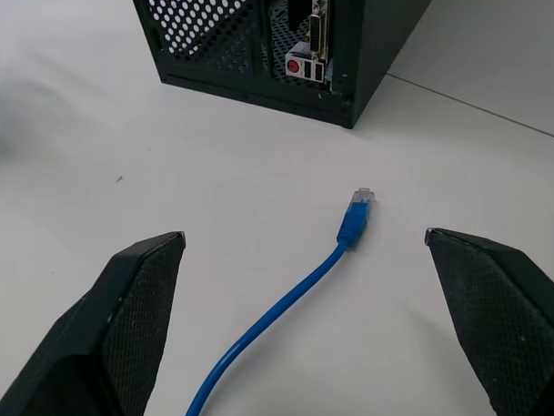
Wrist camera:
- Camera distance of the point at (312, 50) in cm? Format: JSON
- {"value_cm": 23.5}
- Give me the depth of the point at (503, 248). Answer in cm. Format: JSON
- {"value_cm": 7.8}
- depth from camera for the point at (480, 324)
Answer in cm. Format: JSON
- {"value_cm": 7.7}
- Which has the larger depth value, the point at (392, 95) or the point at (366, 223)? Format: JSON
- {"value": "point at (392, 95)"}
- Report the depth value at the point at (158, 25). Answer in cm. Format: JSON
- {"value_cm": 28.0}
